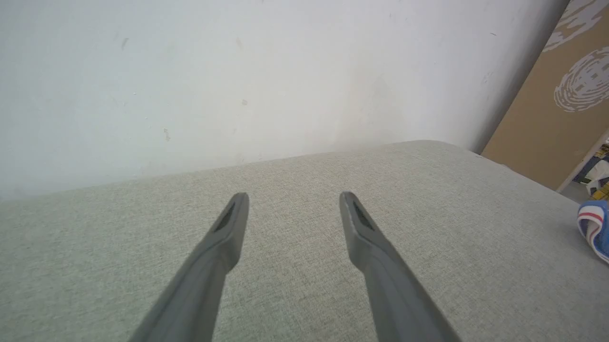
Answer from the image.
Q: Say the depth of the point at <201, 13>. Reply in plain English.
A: That's 30.8 centimeters.
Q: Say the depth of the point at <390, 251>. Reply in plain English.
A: That's 7.0 centimeters.
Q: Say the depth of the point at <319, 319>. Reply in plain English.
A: That's 13.9 centimeters.
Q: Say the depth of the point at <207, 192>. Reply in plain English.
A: That's 24.2 centimeters.
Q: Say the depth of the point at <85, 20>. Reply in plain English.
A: That's 25.7 centimeters.
